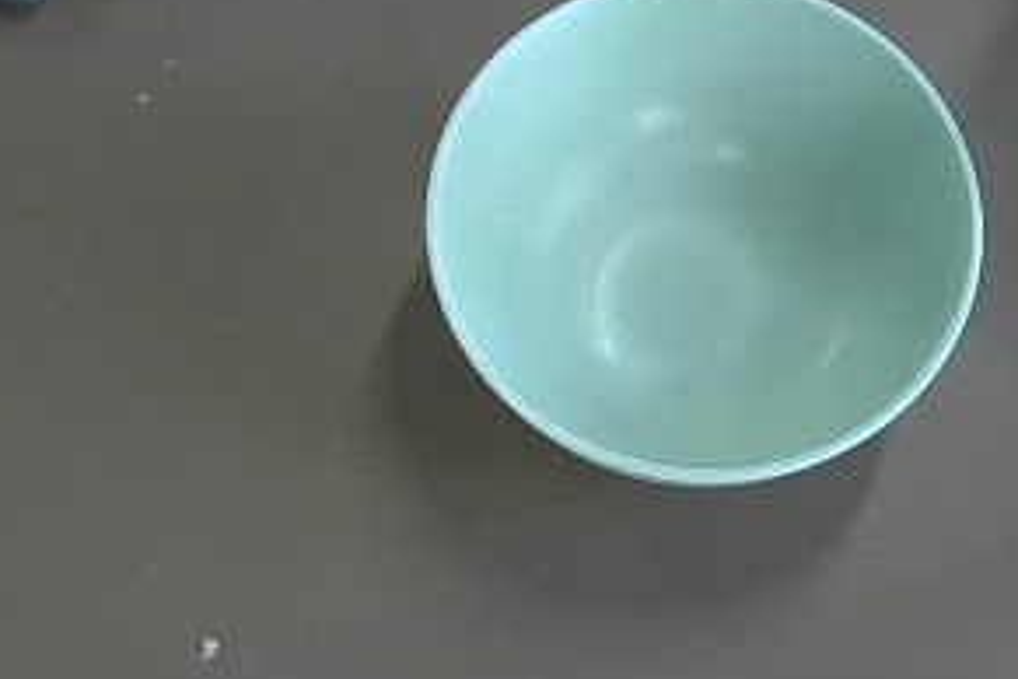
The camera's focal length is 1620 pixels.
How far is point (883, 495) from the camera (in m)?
0.431
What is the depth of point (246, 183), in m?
0.446
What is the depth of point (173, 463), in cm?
42.2
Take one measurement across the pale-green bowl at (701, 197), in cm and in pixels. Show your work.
True size ≈ 13.3 cm
Opposite edges: (428, 229), (981, 229)
Size in pixels = 981 - 428 = 553 px
